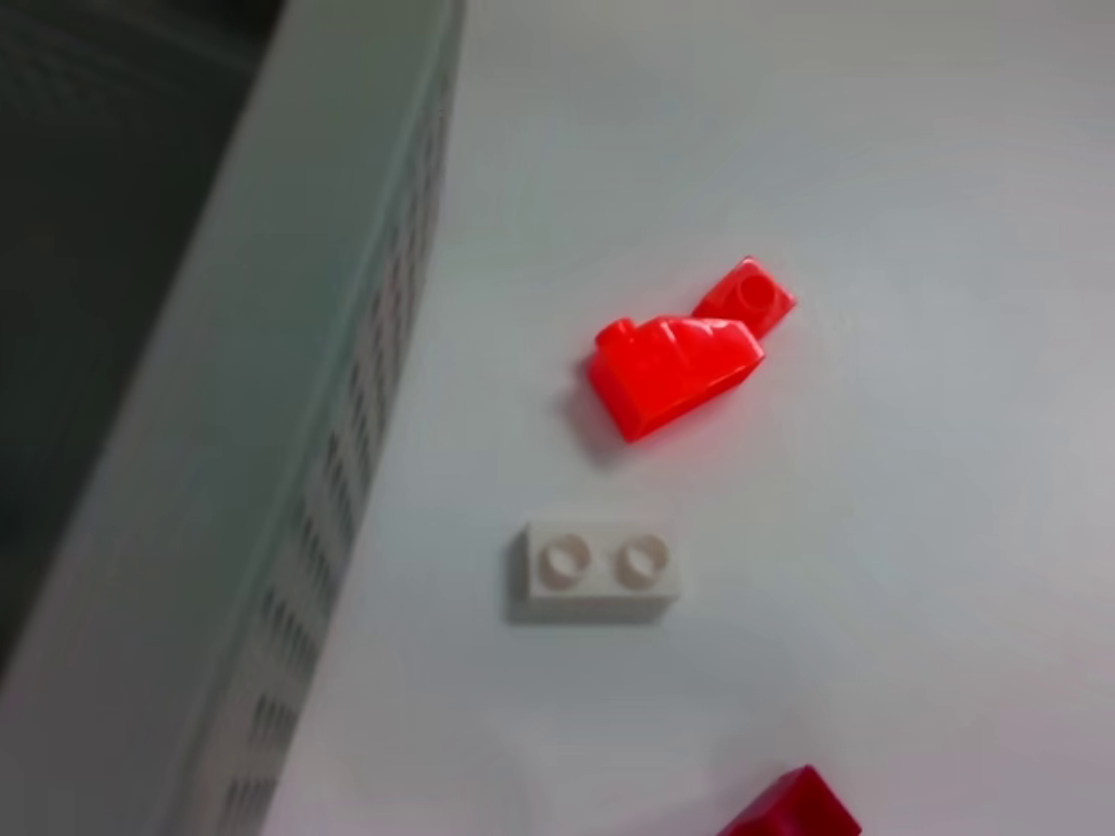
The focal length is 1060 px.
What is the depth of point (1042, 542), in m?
0.237
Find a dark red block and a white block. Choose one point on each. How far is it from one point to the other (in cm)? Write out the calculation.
Dark red block: pixel (793, 807), depth ≈ 19.8 cm
White block: pixel (596, 568), depth ≈ 21.2 cm
Difference in the image plane ≈ 5.5 cm
Depth difference = 21.2 - 19.8 = 1.4 cm
Distance = √(difference in the image plane² + depth difference²) = √(5.5² + 1.4²) = 5.7 cm
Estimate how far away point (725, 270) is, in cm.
24.7
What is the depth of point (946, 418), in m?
0.243
